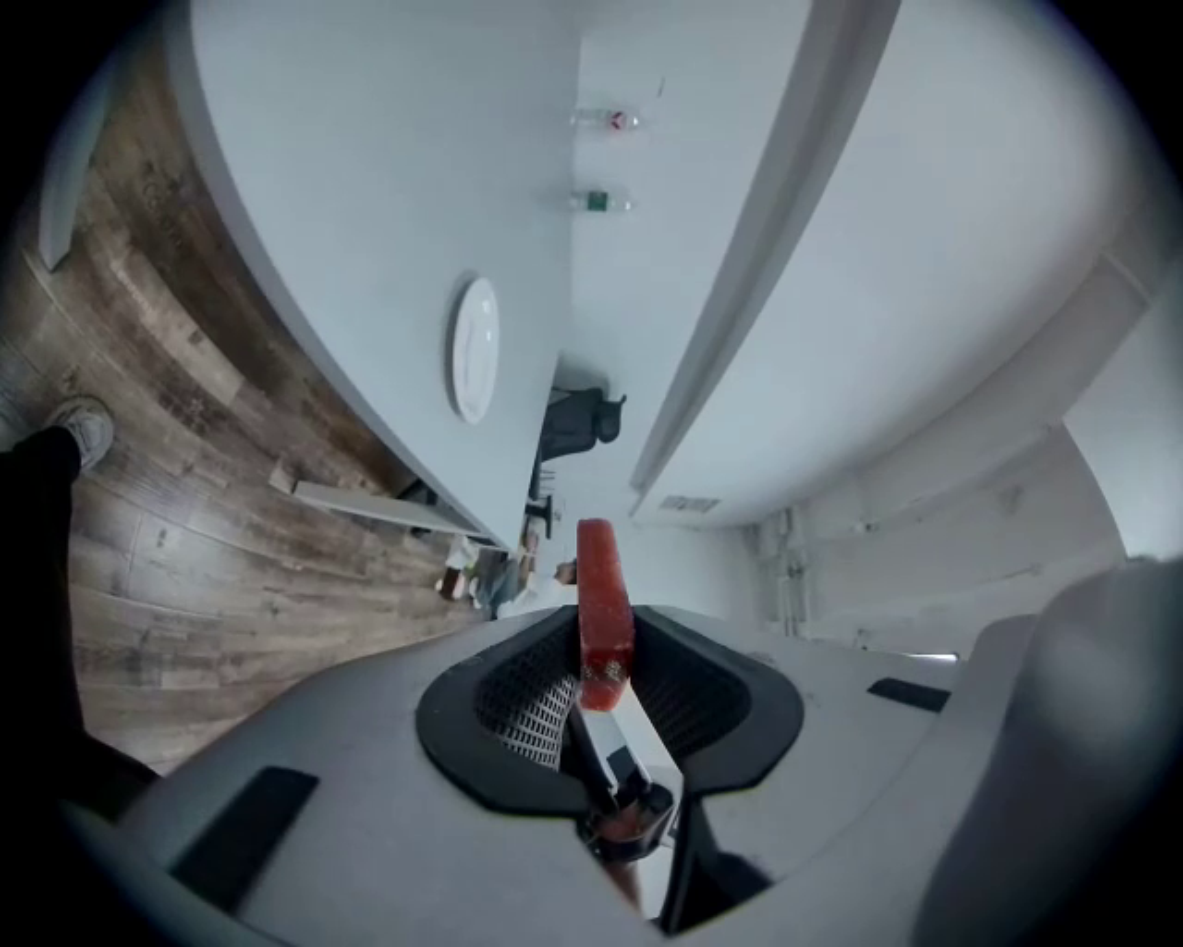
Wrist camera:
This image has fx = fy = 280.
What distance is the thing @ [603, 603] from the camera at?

9.9 cm

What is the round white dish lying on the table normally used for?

Serving food

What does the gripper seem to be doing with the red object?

Holding it above the table

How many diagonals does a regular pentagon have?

Five

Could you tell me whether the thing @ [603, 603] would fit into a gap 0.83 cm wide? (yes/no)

no

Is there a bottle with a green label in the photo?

Yes, there is

